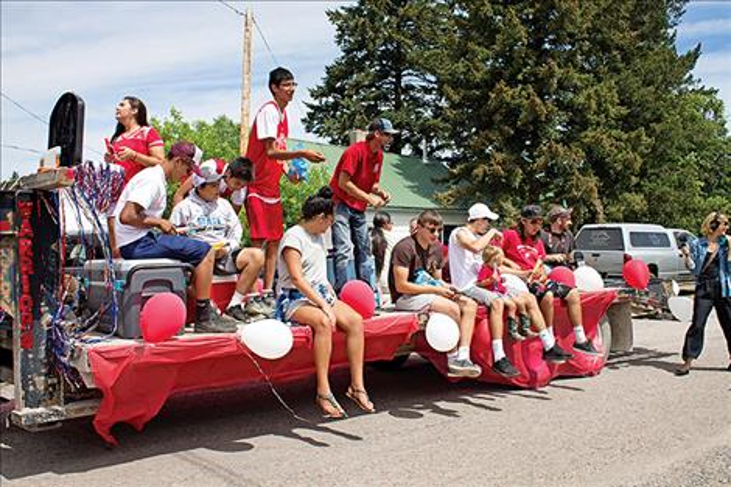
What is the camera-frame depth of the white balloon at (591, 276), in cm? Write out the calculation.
Opposite edges: (574, 278), (602, 278)
Actual span across the line of sight ≈ 31.8 cm
Apparent span = 602 − 574 = 28 px
Focal length ≈ 740 px
Distance from the camera = focal length × actual span ÷ apparent span = 740 × 31.8 ÷ 28 = 840.4 cm
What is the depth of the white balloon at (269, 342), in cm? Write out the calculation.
Opposite edges: (238, 339), (293, 339)
Actual span across the line of sight ≈ 37.2 cm
Apparent span = 293 − 238 = 55 px
Distance from the camera = focal length × actual span ÷ apparent span = 740 × 37.2 ÷ 55 = 500.5 cm
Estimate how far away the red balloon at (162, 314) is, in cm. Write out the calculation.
Opposite edges: (162, 292), (162, 341)
Actual span across the line of sight ≈ 30.9 cm
Apparent span = 341 − 292 = 49 px
Distance from the camera = focal length × actual span ÷ apparent span = 740 × 30.9 ÷ 49 = 466.7 cm
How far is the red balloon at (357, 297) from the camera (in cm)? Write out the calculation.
Opposite edges: (344, 284), (375, 310)
Actual span across the line of sight ≈ 32.1 cm
Apparent span = √((375 − 344)² + (310 − 284)²) = 40 px
Distance from the camera = focal length × actual span ÷ apparent span = 740 × 32.1 ÷ 40 = 593.9 cm
